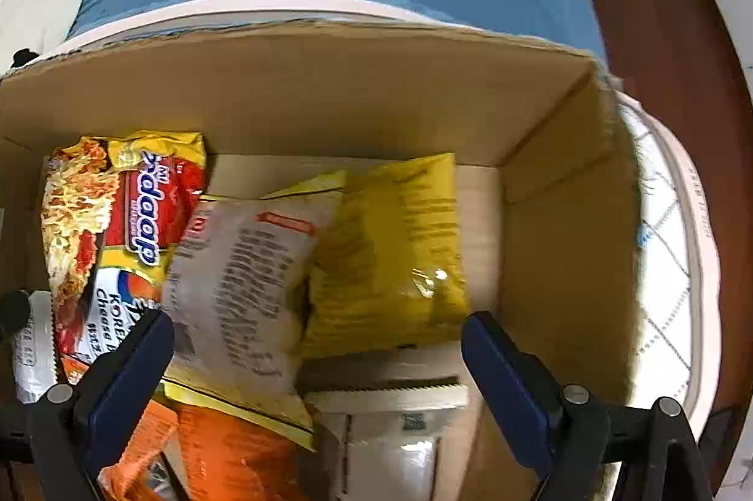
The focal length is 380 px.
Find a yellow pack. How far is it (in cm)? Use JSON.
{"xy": [385, 278], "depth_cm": 17.6}
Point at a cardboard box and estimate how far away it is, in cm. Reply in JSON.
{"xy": [525, 112], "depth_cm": 13.5}
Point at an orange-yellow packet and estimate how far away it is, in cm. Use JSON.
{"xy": [242, 469], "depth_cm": 14.6}
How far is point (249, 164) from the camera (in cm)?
21.4
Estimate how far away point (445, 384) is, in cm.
17.5
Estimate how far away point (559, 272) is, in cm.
13.1
